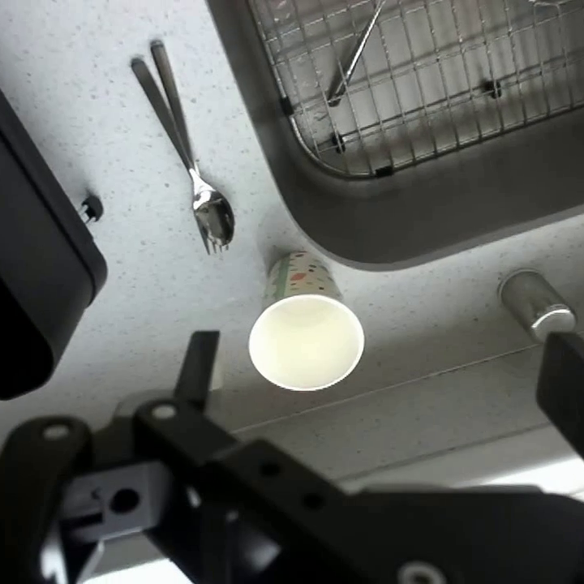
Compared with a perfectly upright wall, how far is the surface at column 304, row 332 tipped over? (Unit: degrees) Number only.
85
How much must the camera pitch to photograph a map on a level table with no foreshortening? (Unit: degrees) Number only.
28
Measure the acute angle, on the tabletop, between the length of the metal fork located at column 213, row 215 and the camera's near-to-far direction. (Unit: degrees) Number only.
17
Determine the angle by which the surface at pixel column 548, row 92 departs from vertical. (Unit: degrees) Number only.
85
